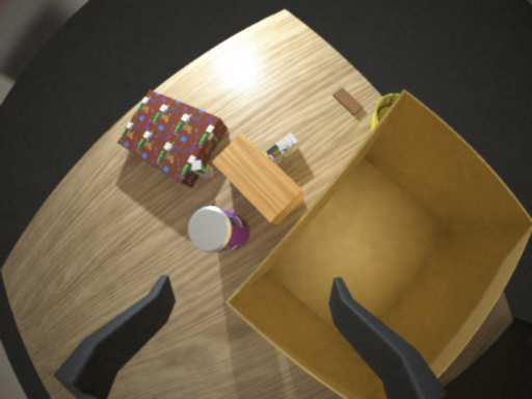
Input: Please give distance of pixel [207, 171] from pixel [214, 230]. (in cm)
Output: 15 cm.
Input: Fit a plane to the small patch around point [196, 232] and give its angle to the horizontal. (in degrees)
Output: 0°.
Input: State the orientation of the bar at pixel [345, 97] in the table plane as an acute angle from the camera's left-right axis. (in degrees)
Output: 52°.
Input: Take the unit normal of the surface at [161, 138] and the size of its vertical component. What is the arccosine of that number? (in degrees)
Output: 0°.
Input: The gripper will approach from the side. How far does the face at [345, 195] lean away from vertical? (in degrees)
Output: 90°.
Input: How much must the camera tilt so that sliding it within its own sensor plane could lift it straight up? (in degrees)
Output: 77°.
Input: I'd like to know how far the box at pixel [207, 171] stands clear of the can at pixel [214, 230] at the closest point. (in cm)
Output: 8 cm.
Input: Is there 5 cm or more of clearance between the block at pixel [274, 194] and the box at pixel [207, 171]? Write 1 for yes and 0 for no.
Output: 0
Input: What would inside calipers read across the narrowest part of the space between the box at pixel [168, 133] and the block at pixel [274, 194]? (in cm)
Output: 5 cm.
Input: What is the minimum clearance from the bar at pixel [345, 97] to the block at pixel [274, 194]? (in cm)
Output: 19 cm.
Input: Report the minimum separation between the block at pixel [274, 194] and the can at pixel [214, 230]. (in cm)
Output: 3 cm.
